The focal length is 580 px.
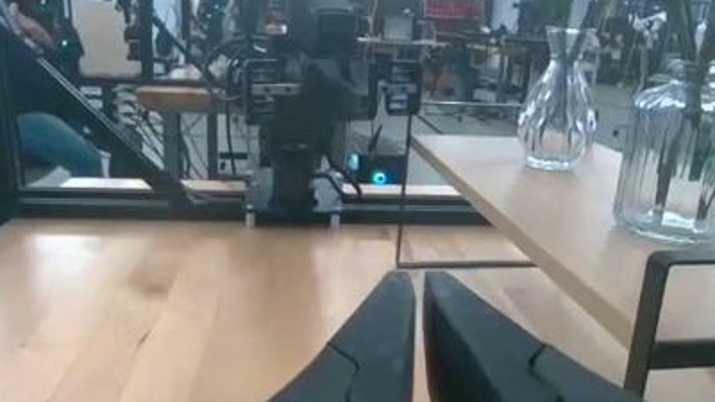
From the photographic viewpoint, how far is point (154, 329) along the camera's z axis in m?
0.482

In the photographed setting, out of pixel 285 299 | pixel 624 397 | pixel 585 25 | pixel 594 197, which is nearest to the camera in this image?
pixel 624 397

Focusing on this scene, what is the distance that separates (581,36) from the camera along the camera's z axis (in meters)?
0.451

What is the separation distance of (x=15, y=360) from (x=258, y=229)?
322 millimetres

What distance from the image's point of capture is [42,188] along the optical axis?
2.493 feet

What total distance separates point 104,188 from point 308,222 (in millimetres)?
281

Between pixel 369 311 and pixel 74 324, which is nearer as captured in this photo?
pixel 369 311

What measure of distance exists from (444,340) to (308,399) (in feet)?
0.112

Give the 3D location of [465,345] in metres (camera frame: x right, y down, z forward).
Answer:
(0.015, 0.020, 0.079)

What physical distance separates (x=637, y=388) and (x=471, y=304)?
171 millimetres

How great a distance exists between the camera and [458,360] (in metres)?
0.083

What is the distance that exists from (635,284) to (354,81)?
362 millimetres

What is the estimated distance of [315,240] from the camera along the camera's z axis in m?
0.690

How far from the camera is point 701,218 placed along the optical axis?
0.309 meters

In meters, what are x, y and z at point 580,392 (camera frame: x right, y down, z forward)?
(0.025, 0.021, 0.063)

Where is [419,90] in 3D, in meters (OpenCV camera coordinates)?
(0.066, -0.117, 0.615)

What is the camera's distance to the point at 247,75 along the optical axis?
57.3 centimetres

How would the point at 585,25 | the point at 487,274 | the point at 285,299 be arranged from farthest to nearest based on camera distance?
the point at 487,274, the point at 285,299, the point at 585,25

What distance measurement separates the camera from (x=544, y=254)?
0.964 feet

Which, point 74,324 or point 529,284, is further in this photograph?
point 529,284

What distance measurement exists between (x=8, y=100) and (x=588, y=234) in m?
0.665

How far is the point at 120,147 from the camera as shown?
2.295 feet

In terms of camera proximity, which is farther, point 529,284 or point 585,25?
point 529,284
